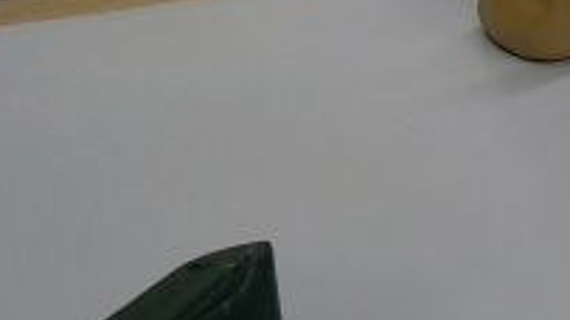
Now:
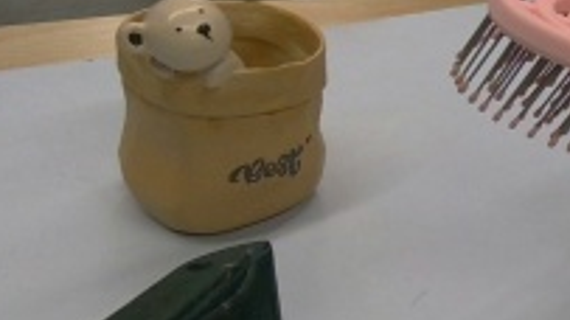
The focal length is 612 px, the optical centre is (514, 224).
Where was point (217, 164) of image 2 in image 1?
out of view
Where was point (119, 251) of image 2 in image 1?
[493, 69]
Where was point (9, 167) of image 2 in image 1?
[397, 23]
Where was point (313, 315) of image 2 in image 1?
out of view
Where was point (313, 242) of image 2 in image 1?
out of view
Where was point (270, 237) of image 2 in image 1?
out of view
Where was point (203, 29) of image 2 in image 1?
out of view
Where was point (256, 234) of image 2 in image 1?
out of view
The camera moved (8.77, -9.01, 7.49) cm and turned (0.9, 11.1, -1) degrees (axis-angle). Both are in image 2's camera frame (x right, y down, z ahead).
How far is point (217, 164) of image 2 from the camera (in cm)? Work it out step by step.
Same point in image 1: out of view, so can't triangulate
Estimated depth ≈ 24.2 cm
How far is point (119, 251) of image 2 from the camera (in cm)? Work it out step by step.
Same point in image 1: (493, 69)
Lens distortion: small
Without the rotation = (493, 69) rotated by (-0.9, -11.1, 1) degrees = (375, 74)
Disparity in x = 375 − 119 = 256 px
Pixels from centre = 375 − 514 = -139 px
Depth = (focal length × move right − pixels from centre × move ahead) / disparity = (612 × 8.77 − (-139) × 7.49) / 256 = (5367.24 − (-1041.11)) / 256 = 6408.35 / 256 = 25.0 cm
